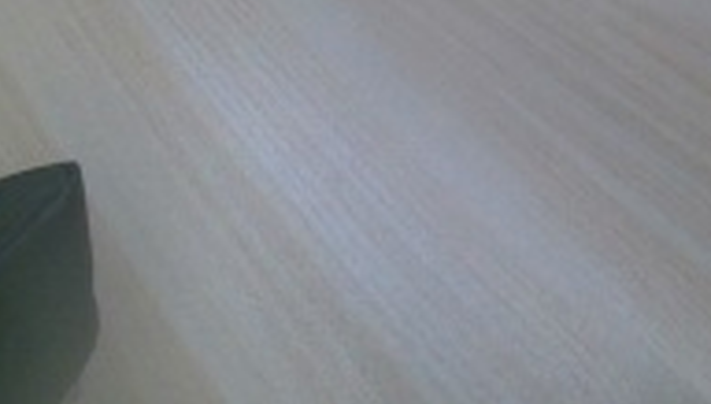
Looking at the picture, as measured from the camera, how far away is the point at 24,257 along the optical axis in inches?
3.22

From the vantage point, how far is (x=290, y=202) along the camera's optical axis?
0.533 ft

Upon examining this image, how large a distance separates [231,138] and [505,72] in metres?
0.060

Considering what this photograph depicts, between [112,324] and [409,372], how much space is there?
0.057 meters

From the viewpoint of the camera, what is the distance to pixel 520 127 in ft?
0.532

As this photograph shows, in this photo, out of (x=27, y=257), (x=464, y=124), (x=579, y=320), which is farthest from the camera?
(x=464, y=124)

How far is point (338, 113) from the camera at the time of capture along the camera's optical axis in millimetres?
171

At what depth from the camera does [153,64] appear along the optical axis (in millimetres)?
184

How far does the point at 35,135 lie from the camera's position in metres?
0.180

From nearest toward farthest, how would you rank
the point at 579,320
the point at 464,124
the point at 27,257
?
the point at 27,257 → the point at 579,320 → the point at 464,124

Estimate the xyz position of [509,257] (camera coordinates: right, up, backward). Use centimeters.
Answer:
(2.9, -1.0, -15.0)

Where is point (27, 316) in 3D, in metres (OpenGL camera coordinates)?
(-0.032, -0.011, -0.083)

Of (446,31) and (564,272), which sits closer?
(564,272)

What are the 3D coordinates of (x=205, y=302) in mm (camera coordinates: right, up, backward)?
(-28, -19, -155)

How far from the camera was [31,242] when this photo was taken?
0.271 feet

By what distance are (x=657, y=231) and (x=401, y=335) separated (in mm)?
51

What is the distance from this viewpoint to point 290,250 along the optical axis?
0.516ft

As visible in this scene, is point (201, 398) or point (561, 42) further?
point (561, 42)

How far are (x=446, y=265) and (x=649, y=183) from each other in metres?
0.042

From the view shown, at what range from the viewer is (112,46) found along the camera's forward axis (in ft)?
0.621

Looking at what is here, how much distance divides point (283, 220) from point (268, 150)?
0.056ft
